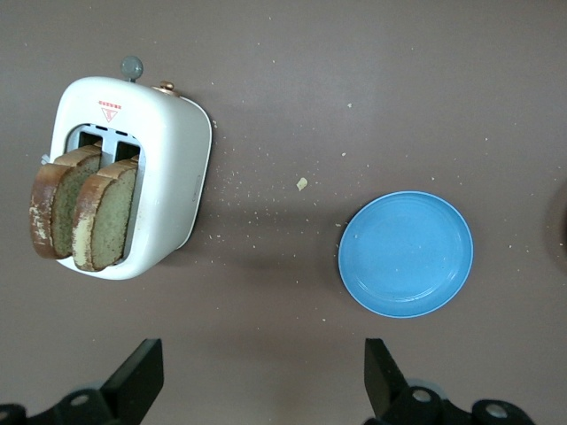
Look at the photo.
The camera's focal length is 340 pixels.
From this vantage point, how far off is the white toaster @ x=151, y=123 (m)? 0.351 meters
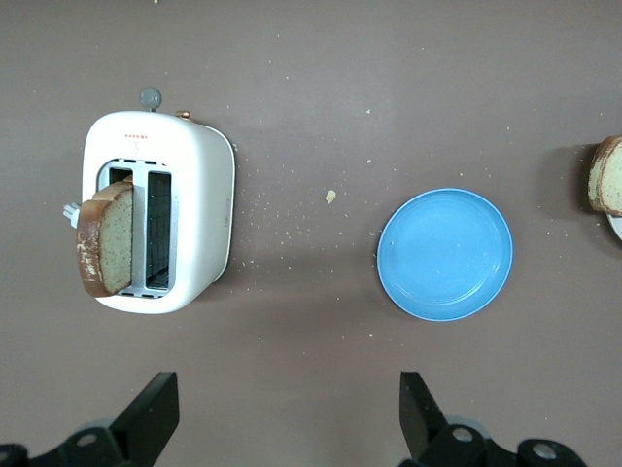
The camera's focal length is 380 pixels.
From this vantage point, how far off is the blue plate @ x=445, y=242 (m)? 0.561 meters
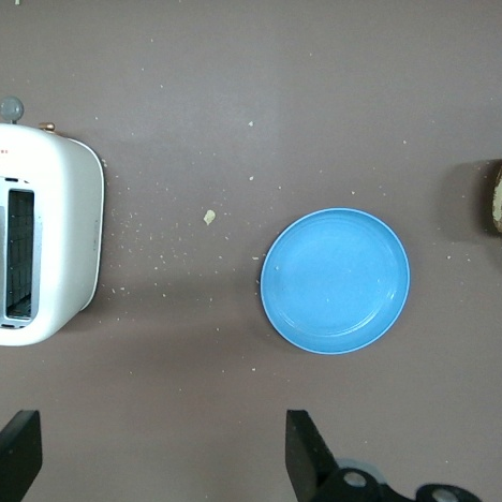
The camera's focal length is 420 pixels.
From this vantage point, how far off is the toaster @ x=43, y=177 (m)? 0.392 meters
